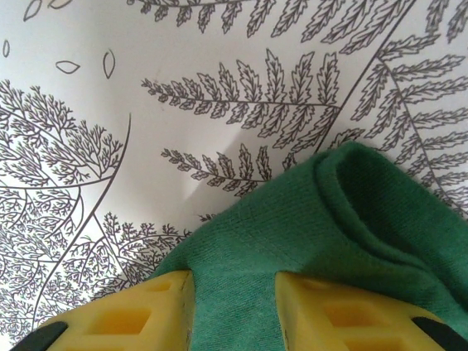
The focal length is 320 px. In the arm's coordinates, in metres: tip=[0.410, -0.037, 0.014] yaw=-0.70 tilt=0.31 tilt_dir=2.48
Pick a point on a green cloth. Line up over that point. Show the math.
Green cloth: pixel (343, 218)
Spot straight below the gripper: (238, 283)
Error right in the picture ≈ 0.025 m
Error up in the picture ≈ 0.030 m
Picture right, in the arm's axes = (cos(yaw), sin(yaw)) = (cos(-0.70), sin(-0.70)) = (0.765, -0.644)
Picture up, in the arm's axes = (-sin(yaw), cos(yaw)) = (0.644, 0.765)
Move = error right × picture right + error up × picture up = 0.025 × (0.765, -0.644) + 0.030 × (0.644, 0.765) = (0.038, 0.007) m
Target = tip + move = (0.410, -0.037) + (0.038, 0.007) = (0.448, -0.030) m
Distance to move = √(0.038² + 0.007²) = 0.039 m
Lined up already (within 0.02 m)? 0.039 ≥ 0.02, so no
